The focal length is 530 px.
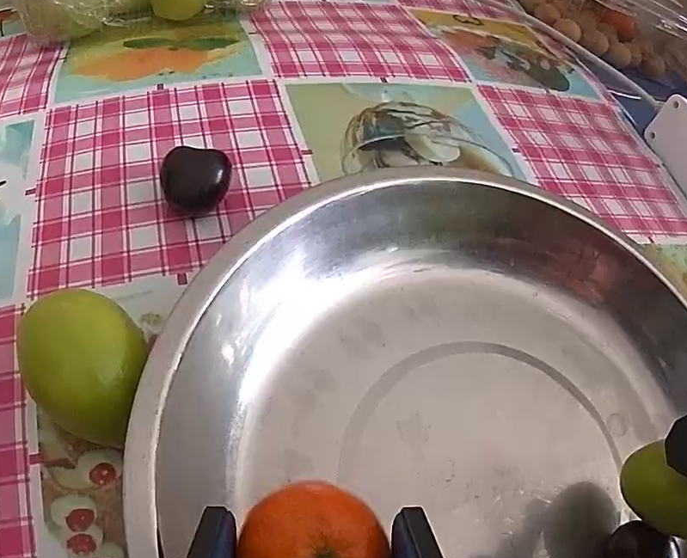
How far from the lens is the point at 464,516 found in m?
0.157

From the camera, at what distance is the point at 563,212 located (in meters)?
0.207

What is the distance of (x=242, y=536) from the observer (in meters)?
0.105

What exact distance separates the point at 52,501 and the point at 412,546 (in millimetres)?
113

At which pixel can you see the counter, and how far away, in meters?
(158,142), 0.235 meters

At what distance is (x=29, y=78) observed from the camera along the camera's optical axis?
0.257 metres

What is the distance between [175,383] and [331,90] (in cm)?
19.9

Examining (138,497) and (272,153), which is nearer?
(138,497)

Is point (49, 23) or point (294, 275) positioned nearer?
point (294, 275)

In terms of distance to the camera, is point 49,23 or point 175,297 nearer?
point 175,297

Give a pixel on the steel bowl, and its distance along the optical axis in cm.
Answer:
(399,245), 20.4 cm

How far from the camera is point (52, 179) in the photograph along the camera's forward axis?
212mm

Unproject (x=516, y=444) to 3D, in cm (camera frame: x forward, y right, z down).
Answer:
(17.5, 6.3, 5.7)

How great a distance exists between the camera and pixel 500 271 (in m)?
0.215

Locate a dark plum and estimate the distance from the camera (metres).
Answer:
(194, 180), 0.197 metres

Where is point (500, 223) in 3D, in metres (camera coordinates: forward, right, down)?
(0.211, 0.064, -0.024)

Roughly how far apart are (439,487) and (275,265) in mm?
90

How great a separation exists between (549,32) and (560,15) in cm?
5.7

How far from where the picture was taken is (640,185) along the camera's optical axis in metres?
0.298

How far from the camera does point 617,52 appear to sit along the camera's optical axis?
407 millimetres

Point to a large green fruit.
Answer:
[81,365]
